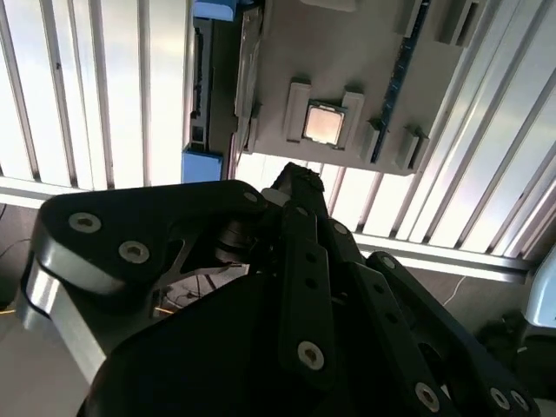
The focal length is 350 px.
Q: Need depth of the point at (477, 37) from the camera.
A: It's roughly 0.287 metres from the lens.
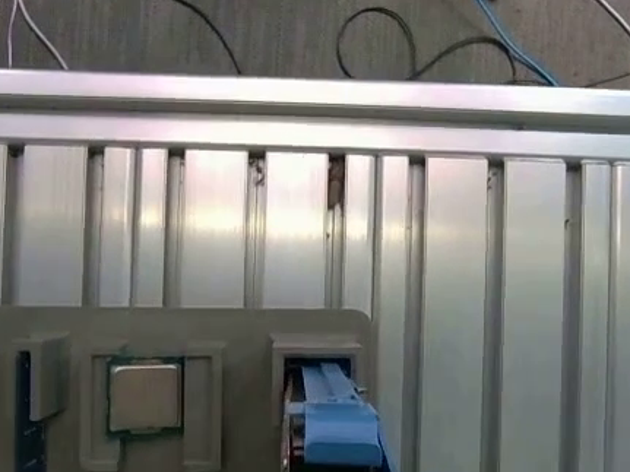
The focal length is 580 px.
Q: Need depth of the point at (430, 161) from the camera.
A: It's roughly 0.296 metres from the lens.
